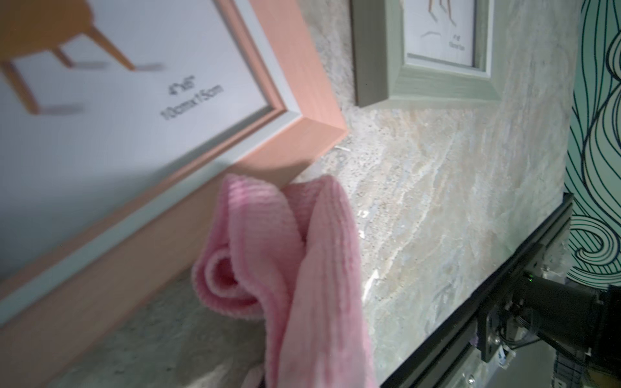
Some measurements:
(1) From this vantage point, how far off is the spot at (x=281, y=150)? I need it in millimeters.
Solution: Approximately 89 mm.
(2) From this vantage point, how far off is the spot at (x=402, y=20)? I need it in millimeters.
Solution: Approximately 114 mm.
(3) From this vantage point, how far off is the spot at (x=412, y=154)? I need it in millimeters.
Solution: Approximately 159 mm.
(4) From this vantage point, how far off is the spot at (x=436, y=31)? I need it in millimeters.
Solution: Approximately 144 mm.
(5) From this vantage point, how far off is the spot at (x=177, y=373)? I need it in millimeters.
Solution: Approximately 92 mm.
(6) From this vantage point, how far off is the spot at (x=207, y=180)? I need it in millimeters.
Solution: Approximately 78 mm.
